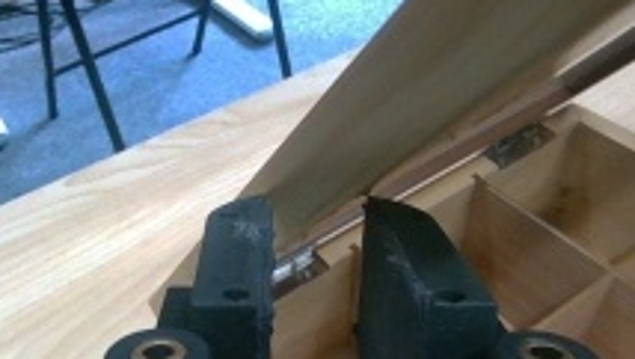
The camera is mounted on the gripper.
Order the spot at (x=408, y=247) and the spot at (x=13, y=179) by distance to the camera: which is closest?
spot at (x=408, y=247)

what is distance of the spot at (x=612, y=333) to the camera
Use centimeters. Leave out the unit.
25.8

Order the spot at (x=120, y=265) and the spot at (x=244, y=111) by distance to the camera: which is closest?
spot at (x=120, y=265)

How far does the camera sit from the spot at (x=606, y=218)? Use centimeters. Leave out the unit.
32.9

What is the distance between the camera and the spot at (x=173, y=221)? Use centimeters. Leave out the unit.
37.6

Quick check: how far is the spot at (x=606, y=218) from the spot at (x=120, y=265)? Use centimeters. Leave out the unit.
25.3

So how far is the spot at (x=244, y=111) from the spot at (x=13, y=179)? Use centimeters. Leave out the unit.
105.9

